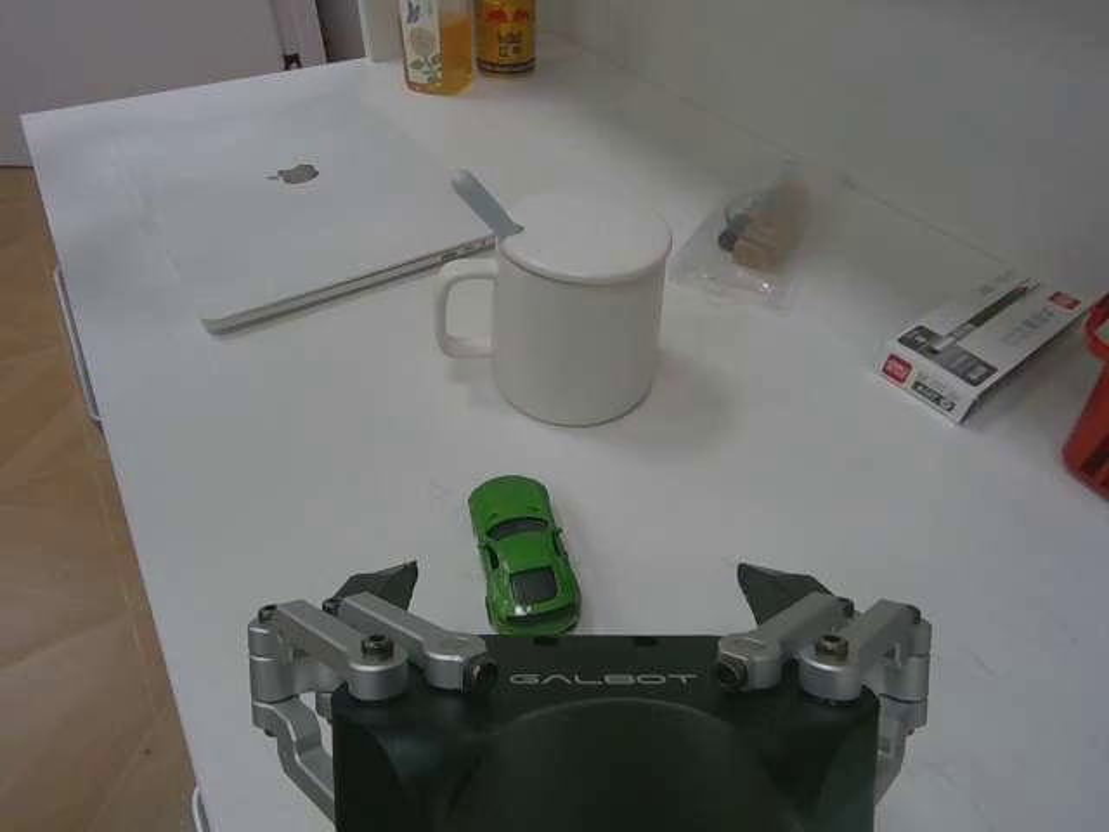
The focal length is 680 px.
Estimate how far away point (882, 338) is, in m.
0.428
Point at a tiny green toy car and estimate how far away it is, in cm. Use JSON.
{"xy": [524, 552], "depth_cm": 28.2}
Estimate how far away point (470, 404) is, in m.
0.375
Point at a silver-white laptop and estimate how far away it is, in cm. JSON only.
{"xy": [314, 208], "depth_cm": 50.0}
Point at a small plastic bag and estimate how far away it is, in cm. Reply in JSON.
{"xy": [763, 234], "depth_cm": 48.3}
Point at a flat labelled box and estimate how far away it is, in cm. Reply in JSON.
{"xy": [988, 331], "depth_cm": 39.9}
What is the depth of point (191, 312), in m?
0.425
